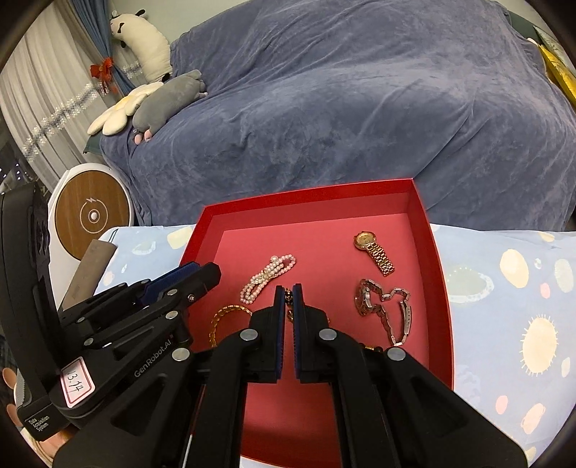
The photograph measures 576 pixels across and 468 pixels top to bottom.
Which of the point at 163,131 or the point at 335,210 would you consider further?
the point at 163,131

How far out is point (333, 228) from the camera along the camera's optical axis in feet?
0.790

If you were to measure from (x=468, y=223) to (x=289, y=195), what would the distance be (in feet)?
2.088

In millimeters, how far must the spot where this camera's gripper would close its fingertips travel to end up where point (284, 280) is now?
93

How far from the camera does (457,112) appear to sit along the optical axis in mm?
389

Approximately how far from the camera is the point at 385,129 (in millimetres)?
492

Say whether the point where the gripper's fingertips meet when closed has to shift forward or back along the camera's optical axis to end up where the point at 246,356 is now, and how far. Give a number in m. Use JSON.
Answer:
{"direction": "back", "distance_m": 0.059}

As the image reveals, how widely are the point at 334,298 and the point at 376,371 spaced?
134 millimetres

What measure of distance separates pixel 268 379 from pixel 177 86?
3.933 feet

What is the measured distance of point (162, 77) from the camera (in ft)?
3.564

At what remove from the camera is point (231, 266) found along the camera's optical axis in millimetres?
251

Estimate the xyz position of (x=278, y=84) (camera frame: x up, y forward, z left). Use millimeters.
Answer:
(538, 671, 36)

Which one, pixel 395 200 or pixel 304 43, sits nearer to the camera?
pixel 395 200

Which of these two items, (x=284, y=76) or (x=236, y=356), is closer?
(x=236, y=356)

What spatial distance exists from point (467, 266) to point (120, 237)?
596 mm

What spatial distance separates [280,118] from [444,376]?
645mm

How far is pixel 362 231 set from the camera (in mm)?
218

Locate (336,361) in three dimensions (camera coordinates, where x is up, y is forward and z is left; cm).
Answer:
(-4.3, 6.5, -1.6)

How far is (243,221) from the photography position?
10.66 inches

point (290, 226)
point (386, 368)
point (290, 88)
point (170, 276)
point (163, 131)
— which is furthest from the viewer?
point (163, 131)

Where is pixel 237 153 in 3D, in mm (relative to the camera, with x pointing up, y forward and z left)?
(263, 683, 169)

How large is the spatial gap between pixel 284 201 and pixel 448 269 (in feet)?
0.604

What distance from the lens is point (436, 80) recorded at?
1.383 ft

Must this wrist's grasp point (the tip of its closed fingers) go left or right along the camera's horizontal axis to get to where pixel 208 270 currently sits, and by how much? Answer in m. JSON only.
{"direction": "left", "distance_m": 0.058}

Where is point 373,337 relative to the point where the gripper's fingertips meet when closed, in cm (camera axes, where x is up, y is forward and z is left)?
(-5.0, 3.1, -7.0)

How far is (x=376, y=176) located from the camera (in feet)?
1.889

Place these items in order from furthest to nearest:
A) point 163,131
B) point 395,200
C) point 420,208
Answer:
point 163,131 > point 395,200 > point 420,208
